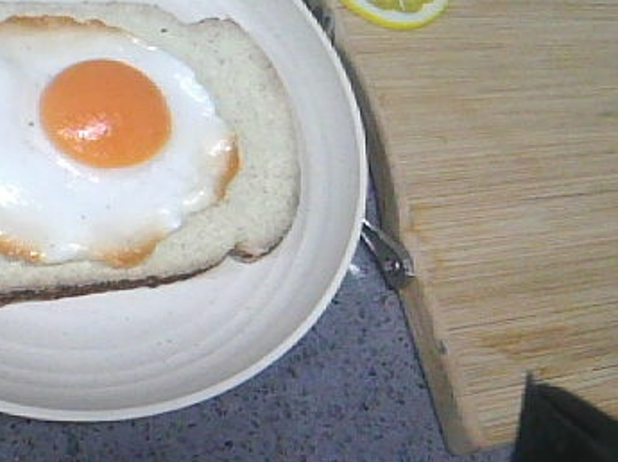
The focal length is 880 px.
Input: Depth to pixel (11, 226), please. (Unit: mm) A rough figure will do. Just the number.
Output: 252
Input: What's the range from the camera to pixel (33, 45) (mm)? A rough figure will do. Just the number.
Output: 277
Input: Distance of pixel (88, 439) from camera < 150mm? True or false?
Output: false
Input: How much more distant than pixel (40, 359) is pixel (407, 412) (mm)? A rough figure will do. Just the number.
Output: 50
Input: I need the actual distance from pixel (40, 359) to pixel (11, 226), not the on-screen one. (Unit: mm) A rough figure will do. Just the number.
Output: 41
